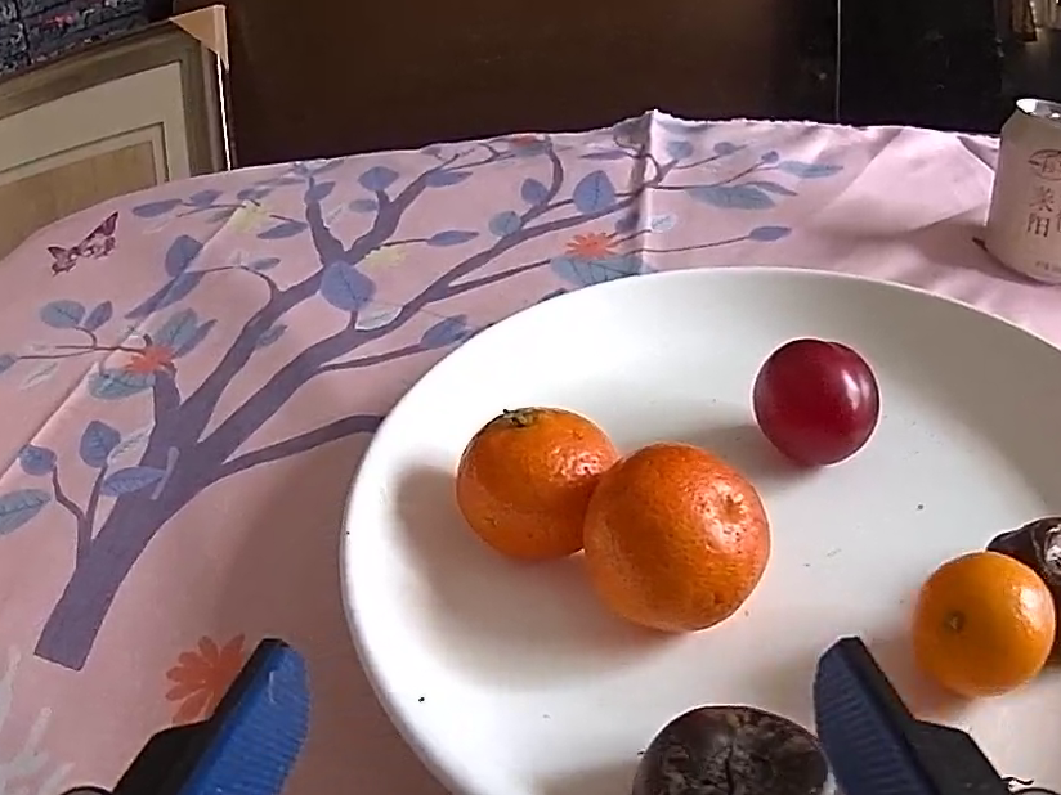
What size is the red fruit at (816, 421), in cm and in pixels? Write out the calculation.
Actual span ≈ 3.9 cm
Opposite edges: (816, 340), (816, 465)
Apparent span = 465 - 340 = 125 px
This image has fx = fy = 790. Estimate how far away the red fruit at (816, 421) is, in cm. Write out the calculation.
Distance from the camera = focal length × actual span / apparent span = 790 × 3.9 / 125 = 24.6 cm
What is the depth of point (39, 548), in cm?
24.7
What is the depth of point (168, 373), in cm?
33.5
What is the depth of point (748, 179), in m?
0.46
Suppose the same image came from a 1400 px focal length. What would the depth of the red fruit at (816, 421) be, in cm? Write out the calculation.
Distance from the camera = focal length × actual span / apparent span = 1400 × 3.9 / 125 = 43.7 cm
